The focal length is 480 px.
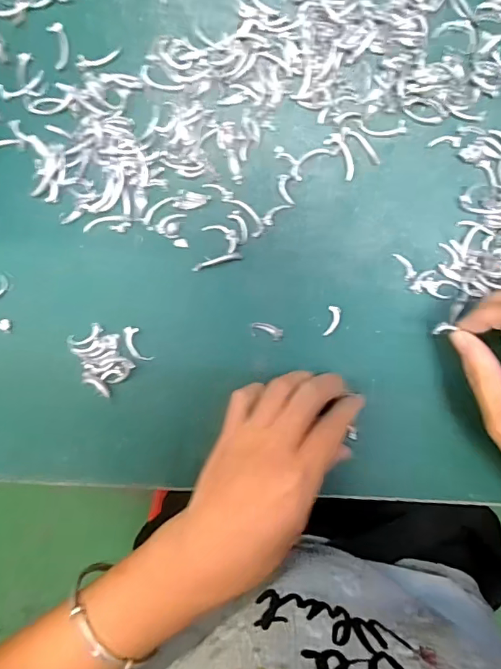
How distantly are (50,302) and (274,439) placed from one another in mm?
166

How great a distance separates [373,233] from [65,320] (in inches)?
8.06

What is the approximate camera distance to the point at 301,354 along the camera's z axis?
0.306 metres

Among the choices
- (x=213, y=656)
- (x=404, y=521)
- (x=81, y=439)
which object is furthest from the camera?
(x=404, y=521)

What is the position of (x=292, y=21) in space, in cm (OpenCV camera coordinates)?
(2.8, -20.4, 31.2)

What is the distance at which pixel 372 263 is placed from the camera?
1.011 feet

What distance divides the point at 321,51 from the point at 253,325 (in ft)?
0.600

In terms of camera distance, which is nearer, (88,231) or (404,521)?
(88,231)

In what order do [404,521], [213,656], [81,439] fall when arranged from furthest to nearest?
1. [404,521]
2. [81,439]
3. [213,656]

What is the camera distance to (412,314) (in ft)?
1.004

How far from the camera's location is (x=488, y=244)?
30.5 centimetres

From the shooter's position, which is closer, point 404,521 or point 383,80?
point 383,80

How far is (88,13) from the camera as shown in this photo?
1.037 ft

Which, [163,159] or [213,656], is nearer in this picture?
[213,656]

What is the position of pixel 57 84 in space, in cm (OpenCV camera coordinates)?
(-12.2, -15.9, 31.0)

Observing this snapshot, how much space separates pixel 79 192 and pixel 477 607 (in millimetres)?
423

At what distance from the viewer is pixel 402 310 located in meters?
0.306

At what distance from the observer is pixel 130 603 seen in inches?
10.51

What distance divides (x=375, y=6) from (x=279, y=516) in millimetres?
321

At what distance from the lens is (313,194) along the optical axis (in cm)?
31.1

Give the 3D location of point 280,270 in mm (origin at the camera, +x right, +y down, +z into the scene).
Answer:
(20, -41, 308)

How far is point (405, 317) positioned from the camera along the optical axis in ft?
1.005

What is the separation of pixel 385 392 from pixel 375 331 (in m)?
0.040
